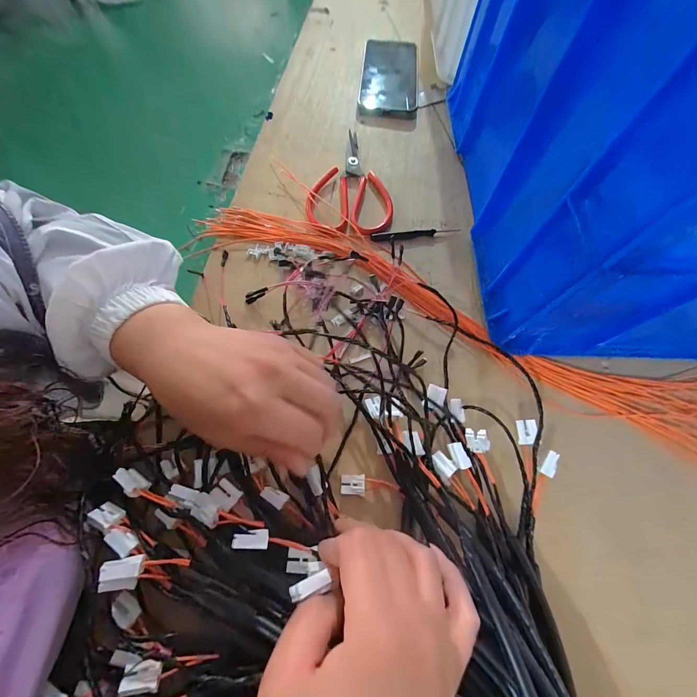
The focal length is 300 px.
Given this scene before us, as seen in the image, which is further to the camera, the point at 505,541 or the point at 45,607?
the point at 505,541

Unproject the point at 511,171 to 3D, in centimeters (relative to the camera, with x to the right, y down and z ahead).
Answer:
(13.8, -15.1, 25.8)

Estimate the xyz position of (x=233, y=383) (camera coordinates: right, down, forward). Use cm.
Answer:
(-6.2, 1.9, 16.4)

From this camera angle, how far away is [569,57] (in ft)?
0.62

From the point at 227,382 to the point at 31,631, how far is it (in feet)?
0.49

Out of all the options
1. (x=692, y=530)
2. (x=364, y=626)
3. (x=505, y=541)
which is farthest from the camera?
(x=692, y=530)

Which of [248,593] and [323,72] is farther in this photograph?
[323,72]

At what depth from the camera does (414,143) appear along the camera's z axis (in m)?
0.38

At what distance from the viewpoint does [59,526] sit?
0.558 feet

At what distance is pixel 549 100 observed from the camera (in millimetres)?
211

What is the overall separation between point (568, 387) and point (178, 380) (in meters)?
0.31

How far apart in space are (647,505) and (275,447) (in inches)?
11.63

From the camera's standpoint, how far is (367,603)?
13.4cm

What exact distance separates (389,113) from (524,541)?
0.49m

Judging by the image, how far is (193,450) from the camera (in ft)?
0.76

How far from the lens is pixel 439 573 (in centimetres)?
17.3

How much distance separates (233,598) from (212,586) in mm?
14

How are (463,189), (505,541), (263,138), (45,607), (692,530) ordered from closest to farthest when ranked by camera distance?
(45,607)
(505,541)
(692,530)
(463,189)
(263,138)

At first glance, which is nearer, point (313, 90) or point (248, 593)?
point (248, 593)

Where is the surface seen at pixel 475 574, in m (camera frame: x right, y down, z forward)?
(0.078, 0.139, 0.188)

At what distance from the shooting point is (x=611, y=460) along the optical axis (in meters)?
0.25

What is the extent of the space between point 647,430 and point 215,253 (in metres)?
0.43

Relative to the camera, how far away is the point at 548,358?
0.907 feet
